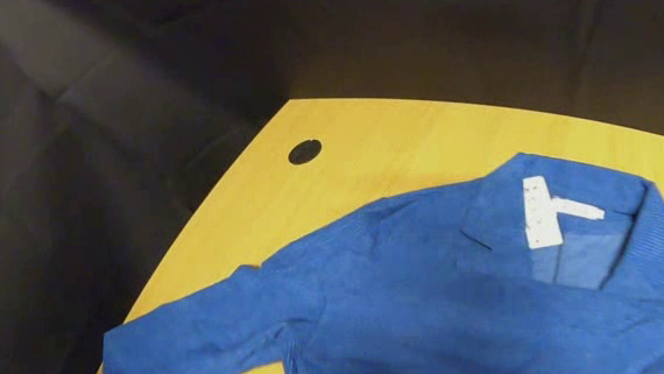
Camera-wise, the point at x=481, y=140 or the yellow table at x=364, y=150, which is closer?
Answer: Pretty sure it's the point at x=481, y=140.
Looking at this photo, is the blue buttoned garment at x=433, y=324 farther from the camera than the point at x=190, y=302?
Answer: Nope.
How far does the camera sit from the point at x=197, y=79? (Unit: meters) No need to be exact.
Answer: I'd say 0.70m.
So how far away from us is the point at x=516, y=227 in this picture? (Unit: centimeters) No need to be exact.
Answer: The point at x=516, y=227 sits about 33cm away.
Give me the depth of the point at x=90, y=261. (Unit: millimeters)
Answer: It's 697mm away.
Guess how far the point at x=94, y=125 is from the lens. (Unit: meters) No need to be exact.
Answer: 0.68m, roughly.
